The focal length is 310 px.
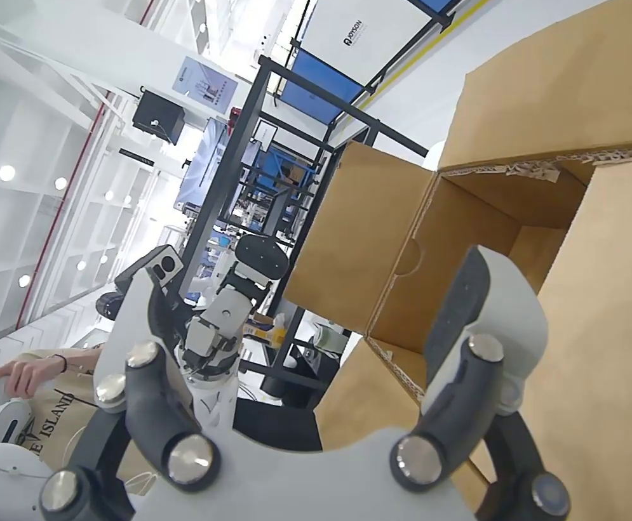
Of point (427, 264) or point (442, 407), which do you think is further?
point (427, 264)

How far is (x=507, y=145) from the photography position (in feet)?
0.89

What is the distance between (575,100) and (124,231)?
6.36m

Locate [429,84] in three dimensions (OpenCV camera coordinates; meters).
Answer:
(0.910, -1.406, 2.326)

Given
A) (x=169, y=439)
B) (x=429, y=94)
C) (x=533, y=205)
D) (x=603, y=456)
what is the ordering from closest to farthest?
(x=169, y=439) → (x=603, y=456) → (x=533, y=205) → (x=429, y=94)

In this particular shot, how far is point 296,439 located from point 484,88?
3.182 ft

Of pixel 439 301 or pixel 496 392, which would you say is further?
pixel 439 301

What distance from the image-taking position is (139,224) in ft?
17.84

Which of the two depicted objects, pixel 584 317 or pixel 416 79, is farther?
pixel 416 79

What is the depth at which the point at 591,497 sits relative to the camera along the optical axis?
14.4 cm

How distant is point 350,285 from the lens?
416mm

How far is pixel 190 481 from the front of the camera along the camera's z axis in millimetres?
57

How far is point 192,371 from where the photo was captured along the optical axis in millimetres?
338

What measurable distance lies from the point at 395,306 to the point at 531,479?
33.7cm

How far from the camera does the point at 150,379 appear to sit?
0.07 metres

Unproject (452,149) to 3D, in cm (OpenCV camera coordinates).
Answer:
(16.2, -12.9, 35.2)

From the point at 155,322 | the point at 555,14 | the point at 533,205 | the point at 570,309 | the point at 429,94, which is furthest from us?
the point at 429,94

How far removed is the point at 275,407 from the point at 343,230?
2.583 feet

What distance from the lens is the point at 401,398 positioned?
295 millimetres

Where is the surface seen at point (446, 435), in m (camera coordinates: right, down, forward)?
(0.026, 0.036, 0.063)

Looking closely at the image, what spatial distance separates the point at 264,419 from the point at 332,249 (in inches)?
28.53

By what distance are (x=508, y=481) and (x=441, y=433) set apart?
1.15 inches

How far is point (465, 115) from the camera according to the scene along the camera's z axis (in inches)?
13.33
